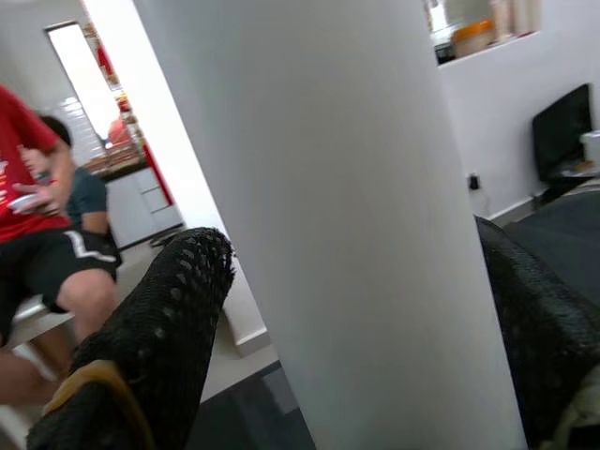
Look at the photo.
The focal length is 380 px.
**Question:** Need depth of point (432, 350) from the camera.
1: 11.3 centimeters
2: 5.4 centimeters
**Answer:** 2

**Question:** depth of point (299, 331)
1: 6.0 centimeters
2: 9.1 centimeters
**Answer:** 1

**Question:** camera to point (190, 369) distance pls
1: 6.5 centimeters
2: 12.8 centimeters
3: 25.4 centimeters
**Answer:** 1

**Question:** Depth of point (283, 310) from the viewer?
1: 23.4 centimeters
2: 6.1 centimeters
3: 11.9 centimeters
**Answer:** 2

